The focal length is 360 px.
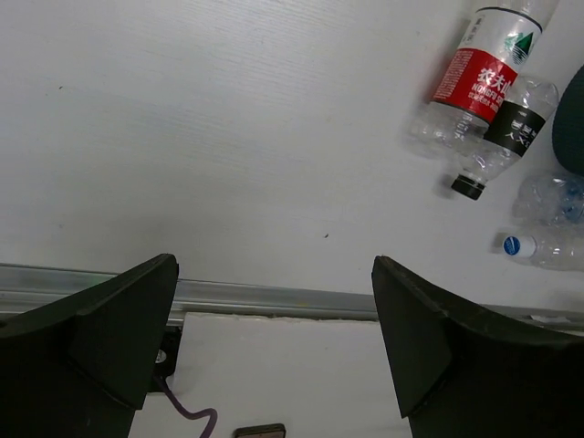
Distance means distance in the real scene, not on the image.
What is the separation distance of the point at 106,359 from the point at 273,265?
1.071ft

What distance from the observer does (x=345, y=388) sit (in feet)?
1.740

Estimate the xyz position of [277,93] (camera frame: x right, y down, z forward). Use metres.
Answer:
(-0.007, -0.123, 0.342)

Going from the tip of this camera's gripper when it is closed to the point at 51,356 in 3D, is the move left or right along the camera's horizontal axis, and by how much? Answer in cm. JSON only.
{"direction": "left", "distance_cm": 4.2}

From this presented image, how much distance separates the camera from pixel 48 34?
280 millimetres

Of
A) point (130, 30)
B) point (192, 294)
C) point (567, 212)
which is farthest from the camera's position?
point (567, 212)

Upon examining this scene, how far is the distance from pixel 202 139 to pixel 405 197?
0.797ft

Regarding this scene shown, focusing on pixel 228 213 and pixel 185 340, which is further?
pixel 185 340

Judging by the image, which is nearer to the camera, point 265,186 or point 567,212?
point 265,186

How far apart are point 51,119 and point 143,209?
0.108 meters

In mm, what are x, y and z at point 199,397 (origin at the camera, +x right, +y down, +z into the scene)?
(-112, 228, 465)

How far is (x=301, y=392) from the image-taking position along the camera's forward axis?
510mm

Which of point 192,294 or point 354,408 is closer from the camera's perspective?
point 192,294

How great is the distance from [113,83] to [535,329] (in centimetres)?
33.6

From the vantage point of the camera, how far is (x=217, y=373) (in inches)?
17.95

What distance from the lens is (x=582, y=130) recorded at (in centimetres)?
40.4

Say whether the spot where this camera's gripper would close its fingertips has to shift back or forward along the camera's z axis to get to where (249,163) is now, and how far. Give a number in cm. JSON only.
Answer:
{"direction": "forward", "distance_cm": 21.3}

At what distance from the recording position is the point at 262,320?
1.447ft

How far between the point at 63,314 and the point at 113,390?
0.094 feet

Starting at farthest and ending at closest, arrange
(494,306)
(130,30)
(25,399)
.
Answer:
(494,306) → (130,30) → (25,399)

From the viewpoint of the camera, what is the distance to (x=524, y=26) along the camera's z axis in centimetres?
31.4

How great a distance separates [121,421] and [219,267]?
300 mm

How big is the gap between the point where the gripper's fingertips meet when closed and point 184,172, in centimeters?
23.0

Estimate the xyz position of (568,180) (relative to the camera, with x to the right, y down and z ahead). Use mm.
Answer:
(384, -57, 481)

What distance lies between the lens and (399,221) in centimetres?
43.7

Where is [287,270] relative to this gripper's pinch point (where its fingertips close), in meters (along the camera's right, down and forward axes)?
(0.009, 0.040, 0.276)

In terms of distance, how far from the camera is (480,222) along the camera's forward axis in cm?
47.1
